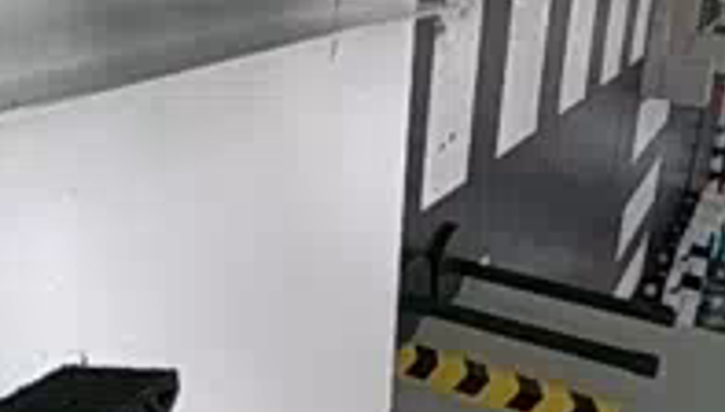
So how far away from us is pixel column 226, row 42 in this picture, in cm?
46 cm
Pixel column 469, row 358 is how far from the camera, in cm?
276 cm
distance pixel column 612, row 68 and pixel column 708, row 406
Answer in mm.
3065 mm
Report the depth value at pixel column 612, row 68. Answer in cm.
516 cm
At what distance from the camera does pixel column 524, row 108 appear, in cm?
362 cm
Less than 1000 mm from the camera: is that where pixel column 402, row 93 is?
Yes
